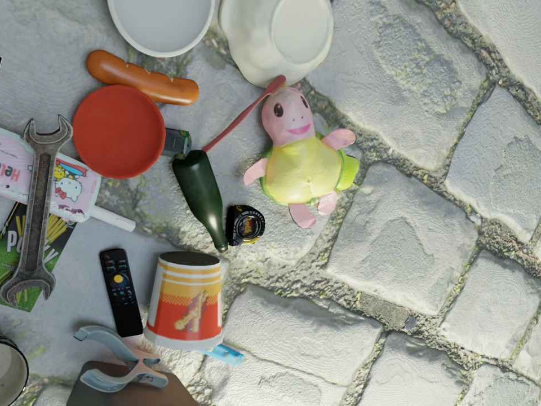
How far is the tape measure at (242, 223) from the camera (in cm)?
85.6
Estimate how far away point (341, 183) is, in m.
0.889
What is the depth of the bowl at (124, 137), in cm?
68.9
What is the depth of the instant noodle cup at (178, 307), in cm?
79.5
